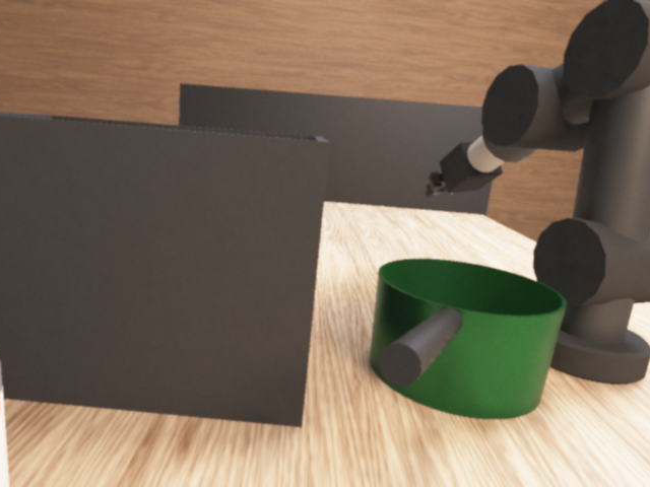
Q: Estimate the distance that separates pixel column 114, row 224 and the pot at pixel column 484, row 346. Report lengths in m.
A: 0.30 m
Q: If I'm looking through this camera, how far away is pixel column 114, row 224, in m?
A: 0.33 m
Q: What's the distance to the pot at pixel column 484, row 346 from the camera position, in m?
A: 0.40 m
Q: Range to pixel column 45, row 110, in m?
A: 2.48 m
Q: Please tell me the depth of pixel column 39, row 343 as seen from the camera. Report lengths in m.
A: 0.35 m
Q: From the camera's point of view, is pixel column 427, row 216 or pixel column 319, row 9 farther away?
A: pixel column 319, row 9
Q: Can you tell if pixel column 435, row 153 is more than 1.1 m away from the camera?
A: yep
